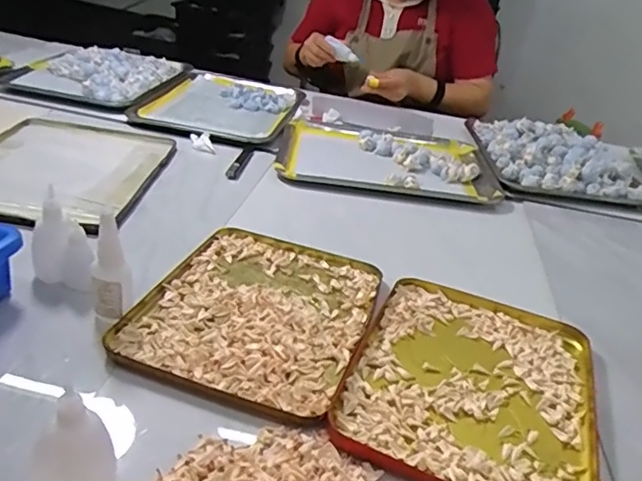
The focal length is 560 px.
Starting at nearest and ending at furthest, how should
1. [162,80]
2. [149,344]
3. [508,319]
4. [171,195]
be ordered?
[149,344], [508,319], [171,195], [162,80]

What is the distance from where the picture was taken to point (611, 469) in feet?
1.410

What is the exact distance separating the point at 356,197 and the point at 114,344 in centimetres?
45.0

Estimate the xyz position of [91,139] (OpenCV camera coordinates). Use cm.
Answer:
(-34.9, -15.3, 85.3)

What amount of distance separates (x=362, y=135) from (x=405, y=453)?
0.652 metres

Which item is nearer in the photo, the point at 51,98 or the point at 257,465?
the point at 257,465

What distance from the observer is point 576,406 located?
0.482 metres

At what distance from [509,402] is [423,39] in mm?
988

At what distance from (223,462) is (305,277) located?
25.6 cm

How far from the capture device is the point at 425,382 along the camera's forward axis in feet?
1.616

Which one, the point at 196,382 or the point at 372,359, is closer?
the point at 196,382

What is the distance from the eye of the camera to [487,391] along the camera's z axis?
49.0cm

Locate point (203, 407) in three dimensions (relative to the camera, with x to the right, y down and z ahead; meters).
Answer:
(-0.090, 0.128, 0.430)

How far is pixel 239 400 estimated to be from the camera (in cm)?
43.8

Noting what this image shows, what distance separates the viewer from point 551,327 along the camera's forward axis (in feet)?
1.896

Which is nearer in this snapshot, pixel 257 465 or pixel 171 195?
pixel 257 465

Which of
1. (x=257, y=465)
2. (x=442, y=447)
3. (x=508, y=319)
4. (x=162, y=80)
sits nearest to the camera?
(x=257, y=465)

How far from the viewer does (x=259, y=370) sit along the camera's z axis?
46.6 cm

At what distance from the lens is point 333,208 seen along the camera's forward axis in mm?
811

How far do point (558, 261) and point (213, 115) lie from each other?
0.650 meters

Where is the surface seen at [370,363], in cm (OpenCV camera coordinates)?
(4.4, 10.9, 49.8)

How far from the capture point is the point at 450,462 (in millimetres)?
413

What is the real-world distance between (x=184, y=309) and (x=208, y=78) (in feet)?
2.493
